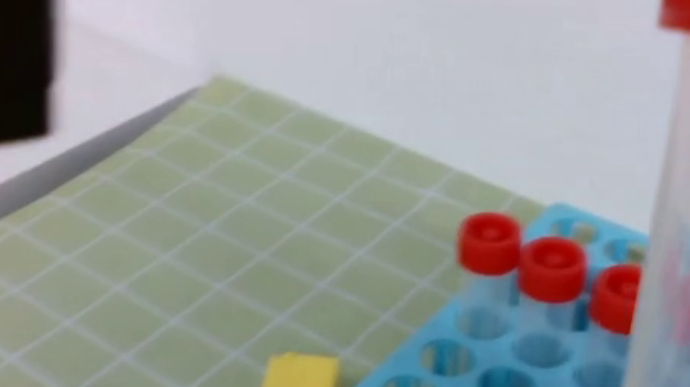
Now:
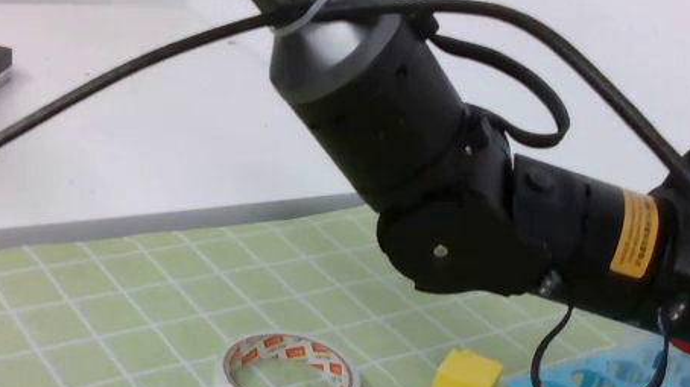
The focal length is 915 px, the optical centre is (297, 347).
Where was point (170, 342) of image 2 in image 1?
out of view
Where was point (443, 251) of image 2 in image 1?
moved
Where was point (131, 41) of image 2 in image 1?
out of view
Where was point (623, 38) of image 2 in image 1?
out of view
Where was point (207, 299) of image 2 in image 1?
out of view
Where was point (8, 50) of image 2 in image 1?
out of view
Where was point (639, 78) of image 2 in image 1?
out of view
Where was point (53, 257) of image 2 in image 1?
out of view
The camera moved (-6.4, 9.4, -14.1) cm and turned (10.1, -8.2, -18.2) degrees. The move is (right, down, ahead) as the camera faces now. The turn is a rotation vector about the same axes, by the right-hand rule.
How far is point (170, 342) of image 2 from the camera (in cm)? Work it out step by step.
Match in image 1: out of view, so can't triangulate
Depth by eye ≈ 63.2 cm
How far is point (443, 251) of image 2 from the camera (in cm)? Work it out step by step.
Match in image 1: it moved, so can't triangulate
Depth by eye ≈ 41.2 cm
